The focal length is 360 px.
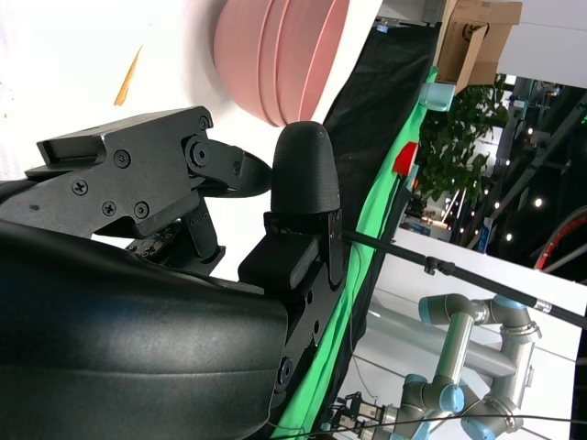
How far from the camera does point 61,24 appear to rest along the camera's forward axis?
180 mm

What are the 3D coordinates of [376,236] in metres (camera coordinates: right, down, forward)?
(0.235, 0.041, 1.057)

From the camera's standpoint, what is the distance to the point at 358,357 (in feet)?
6.378

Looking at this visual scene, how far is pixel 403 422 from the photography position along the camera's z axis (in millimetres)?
1267

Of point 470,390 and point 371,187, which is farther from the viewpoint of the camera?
point 470,390

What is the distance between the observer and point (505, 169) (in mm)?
4753

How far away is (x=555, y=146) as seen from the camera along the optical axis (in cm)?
427.5

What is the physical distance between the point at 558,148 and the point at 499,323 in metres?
3.840

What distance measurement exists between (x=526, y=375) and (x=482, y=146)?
3.076 metres

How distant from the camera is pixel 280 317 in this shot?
3.44 inches

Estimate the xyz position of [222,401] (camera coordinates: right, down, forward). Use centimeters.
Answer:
(-1.5, 3.7, 7.3)

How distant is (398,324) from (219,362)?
1951mm

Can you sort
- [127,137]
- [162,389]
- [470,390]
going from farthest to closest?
[470,390], [127,137], [162,389]

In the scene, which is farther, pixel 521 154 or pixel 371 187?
pixel 521 154

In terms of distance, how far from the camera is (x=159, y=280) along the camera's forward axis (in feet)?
0.214

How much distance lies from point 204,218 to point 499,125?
420.9 centimetres

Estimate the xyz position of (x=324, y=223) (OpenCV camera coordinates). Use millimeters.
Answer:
(10, 0, 124)

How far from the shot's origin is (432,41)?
101.8cm

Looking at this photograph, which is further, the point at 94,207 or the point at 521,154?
the point at 521,154

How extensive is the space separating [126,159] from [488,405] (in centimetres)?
214.0

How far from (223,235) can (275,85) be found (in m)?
0.194

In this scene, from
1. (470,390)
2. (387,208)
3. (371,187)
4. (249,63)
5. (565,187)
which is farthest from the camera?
(565,187)

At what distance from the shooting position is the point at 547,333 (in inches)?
65.09
